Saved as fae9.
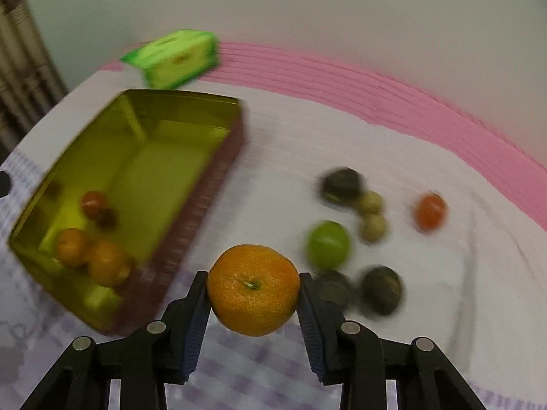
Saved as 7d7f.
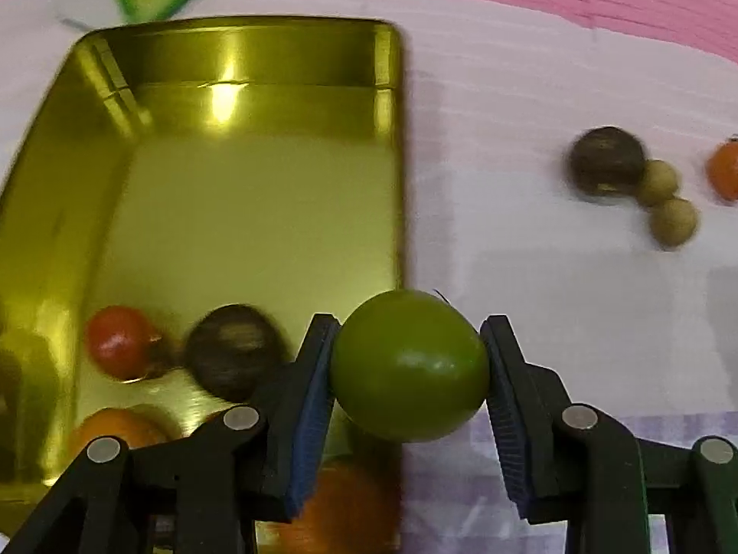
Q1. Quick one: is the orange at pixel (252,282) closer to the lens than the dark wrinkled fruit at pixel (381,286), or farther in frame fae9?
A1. closer

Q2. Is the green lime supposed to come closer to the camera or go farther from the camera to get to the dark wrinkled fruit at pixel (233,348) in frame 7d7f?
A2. farther

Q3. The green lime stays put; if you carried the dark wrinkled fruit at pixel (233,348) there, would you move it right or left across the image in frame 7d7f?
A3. right

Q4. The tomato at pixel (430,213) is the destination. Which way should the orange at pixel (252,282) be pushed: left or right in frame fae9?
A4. right

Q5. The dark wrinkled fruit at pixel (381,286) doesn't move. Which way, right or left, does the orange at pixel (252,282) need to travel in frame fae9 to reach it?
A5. right

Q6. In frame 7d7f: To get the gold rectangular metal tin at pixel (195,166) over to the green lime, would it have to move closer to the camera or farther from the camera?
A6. closer

